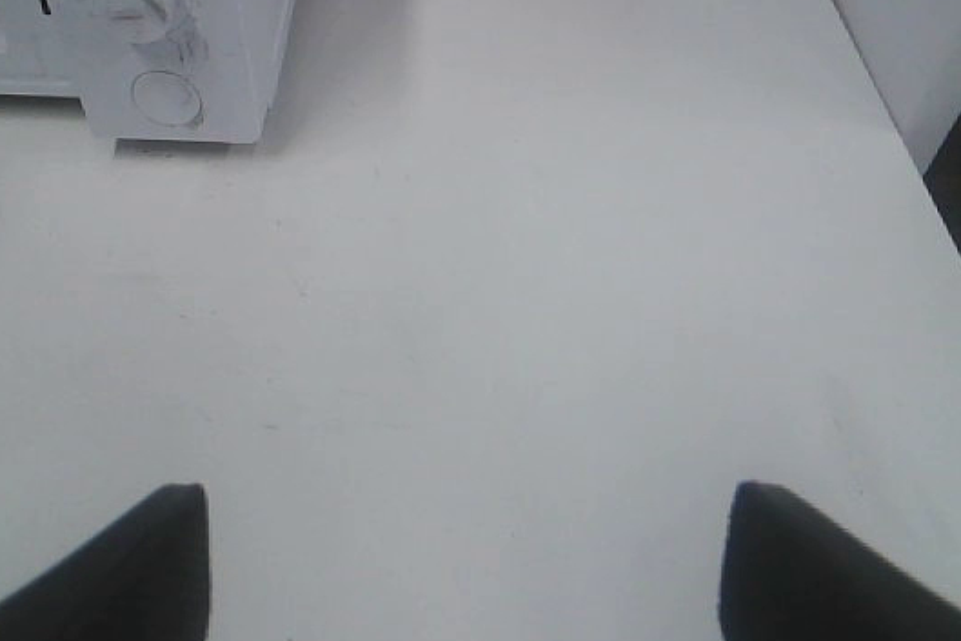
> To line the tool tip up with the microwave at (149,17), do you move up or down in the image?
up
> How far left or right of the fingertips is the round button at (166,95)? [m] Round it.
left 0.15
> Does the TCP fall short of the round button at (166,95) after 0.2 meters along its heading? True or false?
true
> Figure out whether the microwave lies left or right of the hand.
left
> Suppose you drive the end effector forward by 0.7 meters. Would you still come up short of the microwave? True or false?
false
